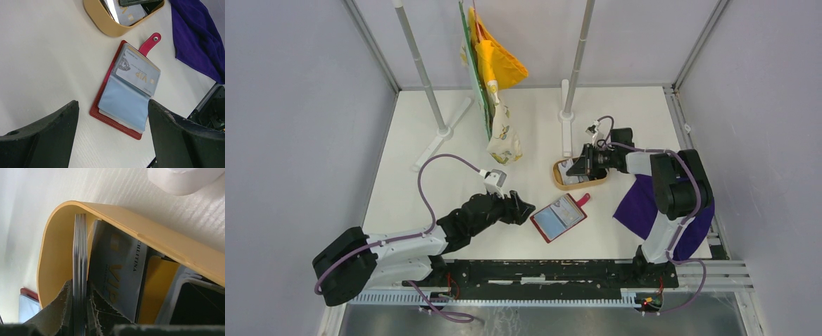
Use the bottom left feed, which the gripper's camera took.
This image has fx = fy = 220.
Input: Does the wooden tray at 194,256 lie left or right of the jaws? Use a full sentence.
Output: With respect to the fingers, the wooden tray at 194,256 is located on the right.
